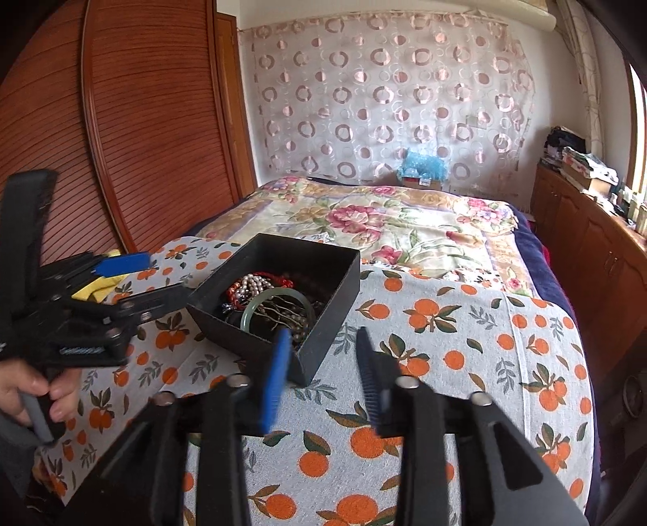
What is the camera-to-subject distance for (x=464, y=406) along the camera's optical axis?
0.062 meters

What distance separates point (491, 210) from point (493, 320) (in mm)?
1093

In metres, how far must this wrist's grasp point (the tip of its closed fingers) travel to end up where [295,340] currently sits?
0.092

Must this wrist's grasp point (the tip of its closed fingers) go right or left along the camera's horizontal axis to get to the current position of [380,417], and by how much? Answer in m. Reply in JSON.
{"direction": "right", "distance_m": 0.017}

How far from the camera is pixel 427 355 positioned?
0.203 metres

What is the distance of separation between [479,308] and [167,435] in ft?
0.938

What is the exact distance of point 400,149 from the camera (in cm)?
171.3

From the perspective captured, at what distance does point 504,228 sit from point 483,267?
1.311 ft

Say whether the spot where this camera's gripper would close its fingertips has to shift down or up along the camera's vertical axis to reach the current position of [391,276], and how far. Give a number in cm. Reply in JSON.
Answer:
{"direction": "up", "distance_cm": 3.3}

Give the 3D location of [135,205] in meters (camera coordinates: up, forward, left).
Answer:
(0.258, 0.730, 0.716)

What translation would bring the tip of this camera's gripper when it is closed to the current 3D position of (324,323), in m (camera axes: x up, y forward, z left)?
(-0.002, 0.060, 0.000)

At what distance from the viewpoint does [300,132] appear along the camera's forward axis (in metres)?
1.875

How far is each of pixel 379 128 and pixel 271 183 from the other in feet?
3.236

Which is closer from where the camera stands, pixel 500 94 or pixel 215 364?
pixel 215 364

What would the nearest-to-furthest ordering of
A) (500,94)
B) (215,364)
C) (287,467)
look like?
1. (287,467)
2. (215,364)
3. (500,94)

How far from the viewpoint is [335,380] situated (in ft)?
0.646

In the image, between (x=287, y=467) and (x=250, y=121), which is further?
(x=250, y=121)

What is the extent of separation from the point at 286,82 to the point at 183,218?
1.496 m

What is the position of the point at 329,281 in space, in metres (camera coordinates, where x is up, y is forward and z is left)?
(-0.009, 0.265, -0.007)

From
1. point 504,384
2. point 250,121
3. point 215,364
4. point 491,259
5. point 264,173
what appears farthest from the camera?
point 264,173

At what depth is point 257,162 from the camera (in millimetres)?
2171

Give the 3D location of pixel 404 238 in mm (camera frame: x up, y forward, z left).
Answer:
(127, 885, -305)

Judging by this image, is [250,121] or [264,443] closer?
[264,443]

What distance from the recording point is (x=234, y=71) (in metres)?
1.526

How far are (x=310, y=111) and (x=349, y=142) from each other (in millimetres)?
418

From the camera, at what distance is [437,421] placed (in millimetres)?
55

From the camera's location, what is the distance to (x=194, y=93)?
82.1 cm
